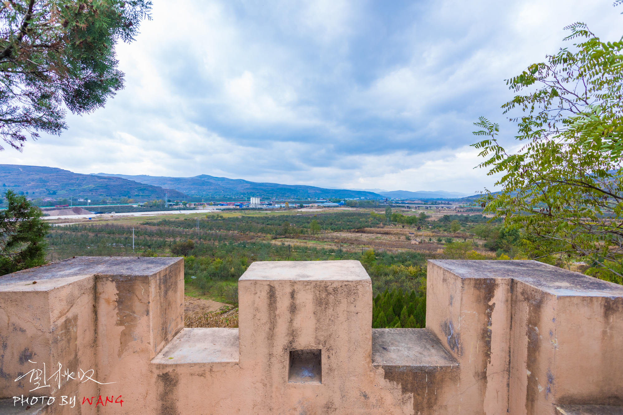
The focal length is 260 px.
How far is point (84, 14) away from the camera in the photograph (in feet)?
8.99

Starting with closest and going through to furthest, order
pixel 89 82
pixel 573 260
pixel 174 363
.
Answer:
pixel 174 363
pixel 89 82
pixel 573 260

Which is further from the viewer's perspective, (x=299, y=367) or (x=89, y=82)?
(x=89, y=82)

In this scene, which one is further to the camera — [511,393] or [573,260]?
[573,260]

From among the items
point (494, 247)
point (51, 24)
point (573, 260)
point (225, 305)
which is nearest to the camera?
point (51, 24)

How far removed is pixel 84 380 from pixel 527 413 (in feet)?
12.3

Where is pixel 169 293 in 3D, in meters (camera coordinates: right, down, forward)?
(-1.50, 0.91, 2.70)

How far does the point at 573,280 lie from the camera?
2.37 metres

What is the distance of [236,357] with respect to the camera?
2.36m

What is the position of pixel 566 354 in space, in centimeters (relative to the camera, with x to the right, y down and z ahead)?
(190, 110, 191)

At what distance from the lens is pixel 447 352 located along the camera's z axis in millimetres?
2508

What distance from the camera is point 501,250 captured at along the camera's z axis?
70.0ft

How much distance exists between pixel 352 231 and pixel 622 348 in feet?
117

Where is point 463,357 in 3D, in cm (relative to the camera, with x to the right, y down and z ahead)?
(138, 136, 232)

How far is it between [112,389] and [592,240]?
7001mm

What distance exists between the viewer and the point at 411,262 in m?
18.4

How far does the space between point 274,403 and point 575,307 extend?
2.53 metres

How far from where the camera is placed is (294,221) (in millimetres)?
45531

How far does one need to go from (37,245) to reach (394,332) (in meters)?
6.40

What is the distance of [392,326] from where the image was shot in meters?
4.92

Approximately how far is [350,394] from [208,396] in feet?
4.17

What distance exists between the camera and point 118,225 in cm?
3662

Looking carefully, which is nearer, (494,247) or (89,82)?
(89,82)
